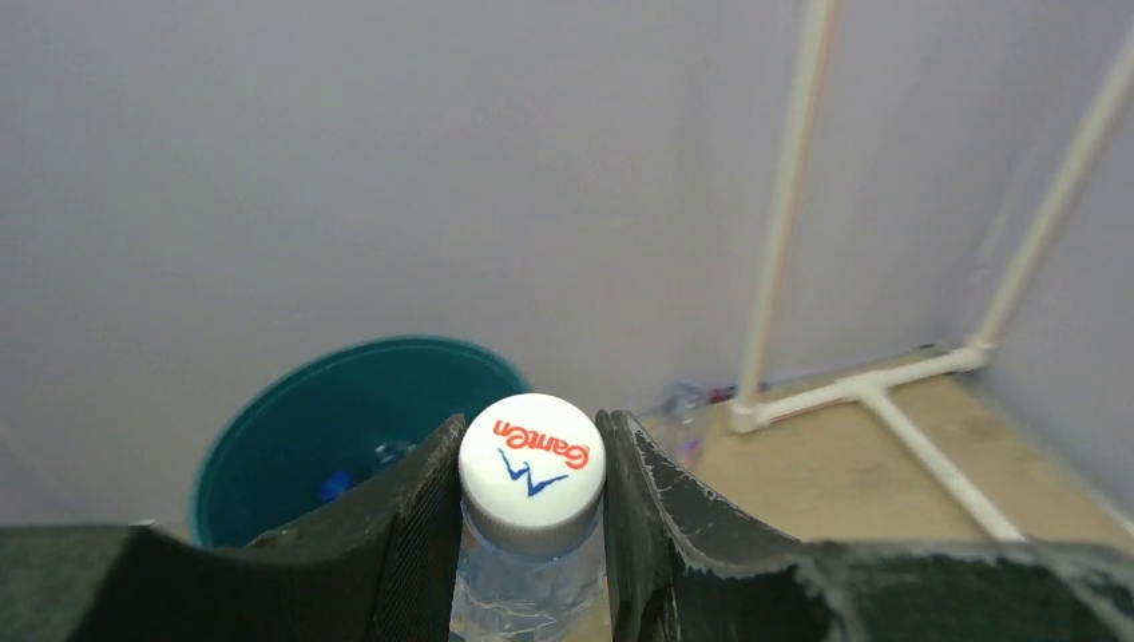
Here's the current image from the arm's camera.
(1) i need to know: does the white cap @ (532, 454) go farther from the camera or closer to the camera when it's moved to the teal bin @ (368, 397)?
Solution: farther
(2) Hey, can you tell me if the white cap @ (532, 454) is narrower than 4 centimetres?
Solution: yes
